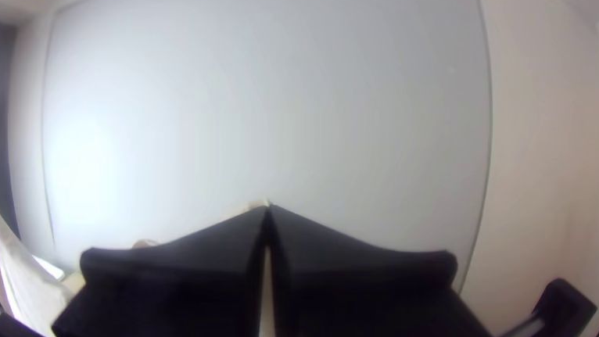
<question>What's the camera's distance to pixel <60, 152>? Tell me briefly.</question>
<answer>84.9 centimeters or so.</answer>
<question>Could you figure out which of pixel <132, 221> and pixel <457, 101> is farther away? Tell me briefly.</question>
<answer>Probably pixel <132, 221>.</answer>
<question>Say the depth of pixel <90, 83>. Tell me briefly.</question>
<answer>Maybe 78.5 centimeters.</answer>
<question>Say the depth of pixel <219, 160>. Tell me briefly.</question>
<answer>77.7 centimeters or so.</answer>
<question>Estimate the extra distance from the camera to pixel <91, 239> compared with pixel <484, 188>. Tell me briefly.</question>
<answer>Looks like 15.8 centimeters.</answer>
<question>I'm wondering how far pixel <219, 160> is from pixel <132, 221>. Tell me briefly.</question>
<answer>Roughly 44.0 centimeters in a straight line.</answer>
